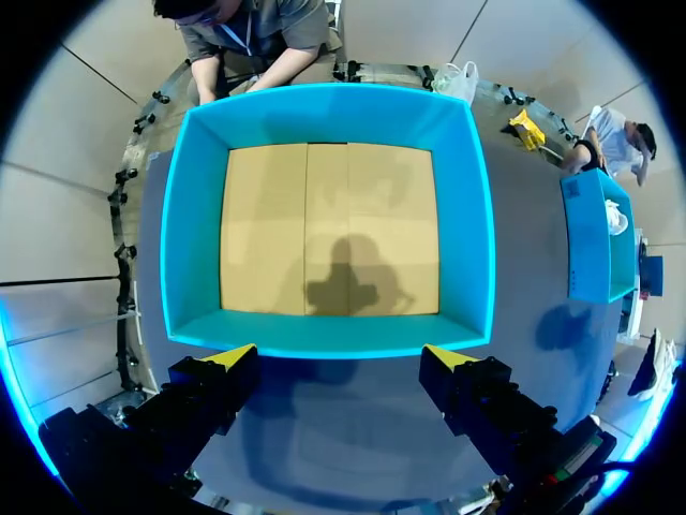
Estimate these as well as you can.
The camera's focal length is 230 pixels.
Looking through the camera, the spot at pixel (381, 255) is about 33.9 centimetres away.
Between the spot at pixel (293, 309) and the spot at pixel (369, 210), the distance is 19.0 centimetres.
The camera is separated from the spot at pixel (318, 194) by 33.8 centimetres.
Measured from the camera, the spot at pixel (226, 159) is 33.1 centimetres away.
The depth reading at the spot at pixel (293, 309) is 33.7 centimetres.
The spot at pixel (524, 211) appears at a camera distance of 34.6 centimetres.
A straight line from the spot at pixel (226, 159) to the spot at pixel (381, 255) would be 31.1 centimetres long.
